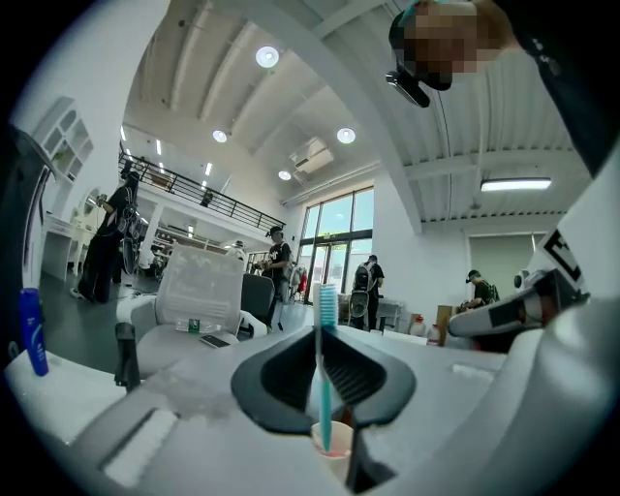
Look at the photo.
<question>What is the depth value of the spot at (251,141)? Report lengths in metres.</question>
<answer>4.799 m</answer>
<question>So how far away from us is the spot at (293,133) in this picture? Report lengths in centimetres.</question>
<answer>432.4 cm</answer>
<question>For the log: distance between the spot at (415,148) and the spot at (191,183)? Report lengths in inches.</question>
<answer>266.5 in</answer>
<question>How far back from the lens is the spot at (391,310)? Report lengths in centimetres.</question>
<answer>256.8 cm</answer>
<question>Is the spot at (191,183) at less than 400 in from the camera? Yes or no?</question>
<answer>yes</answer>
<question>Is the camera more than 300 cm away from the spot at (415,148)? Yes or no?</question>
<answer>no</answer>
